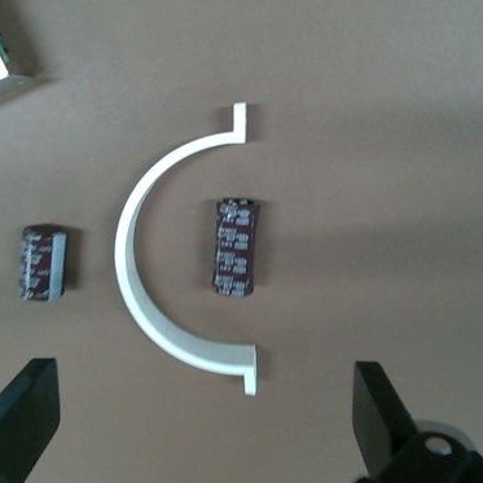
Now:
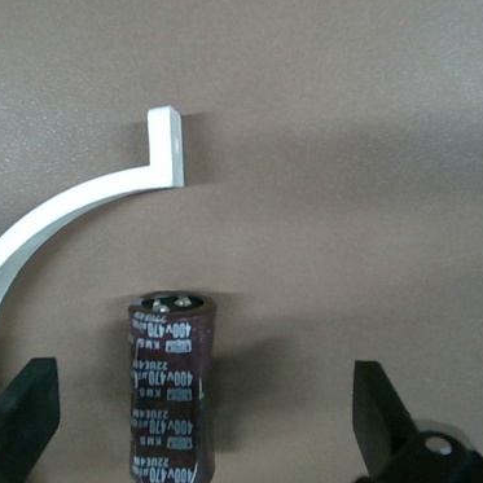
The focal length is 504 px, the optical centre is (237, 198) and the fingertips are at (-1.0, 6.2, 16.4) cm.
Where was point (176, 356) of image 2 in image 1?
[241, 226]
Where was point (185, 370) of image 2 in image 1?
[245, 234]
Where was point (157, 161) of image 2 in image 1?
[238, 130]
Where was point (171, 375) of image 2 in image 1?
[238, 235]
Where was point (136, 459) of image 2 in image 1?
[217, 276]
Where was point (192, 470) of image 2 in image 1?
[245, 283]
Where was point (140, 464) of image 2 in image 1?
[219, 279]
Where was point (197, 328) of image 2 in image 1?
[252, 213]
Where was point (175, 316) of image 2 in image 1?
[241, 207]
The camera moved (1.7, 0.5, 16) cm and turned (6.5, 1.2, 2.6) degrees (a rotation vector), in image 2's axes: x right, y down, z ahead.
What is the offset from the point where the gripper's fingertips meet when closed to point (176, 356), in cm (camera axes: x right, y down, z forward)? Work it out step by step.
Match in image 1: (241, 226)
Lens distortion: small
With the camera's turn undone = (241, 226) rotated by (-6.5, -1.2, -2.6) degrees = (233, 284)
Shift in y = 284 - 356 = -72 px
Pixels from centre = 284 - 198 = 86 px
Depth = (focal length × move down - pixels from centre × move ahead) / shift = (504 × 0.5 - 86 × 16) / (-72) = (252 - 1376) / (-72) = -1124 / (-72) = 15.6 cm
Right of the camera = (x - centre x) × depth / focal length = (176 - 237) × 15.6 / 504 = -1.9 cm
Down from the camera = (y - centre y) × depth / focal length = (356 - 198) × 15.6 / 504 = 4.9 cm
From the fingertips = (right, down, depth) - fingertips = (-1.9, 4.9, 15.6) - (-1.0, 6.2, 16.4) = (-0.9, -1.3, -0.8) cm
Would closing now pinch that exact spot? maybe
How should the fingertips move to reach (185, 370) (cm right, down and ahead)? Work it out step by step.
Match in image 1: (245, 234)
Lens distortion: small
With the camera's turn undone = (245, 234) rotated by (-6.5, -1.2, -2.6) degrees = (237, 292)
Shift in y = 292 - 370 = -78 px
Pixels from centre = 292 - 198 = 94 px
Depth = (focal length × move down - pixels from centre × move ahead) / shift = (504 × 0.5 - 94 × 16) / (-78) = (252 - 1504) / (-78) = -1252 / (-78) = 16.1 cm
Right of the camera = (x - centre x) × depth / focal length = (185 - 237) × 16.1 / 504 = -1.7 cm
Down from the camera = (y - centre y) × depth / focal length = (370 - 198) × 16.1 / 504 = 5.5 cm
From the fingertips = (right, down, depth) - fingertips = (-1.7, 5.5, 16.1) - (-1.0, 6.2, 16.4) = (-0.7, -0.7, -0.3) cm
Would closing now pinch that exact spot? yes
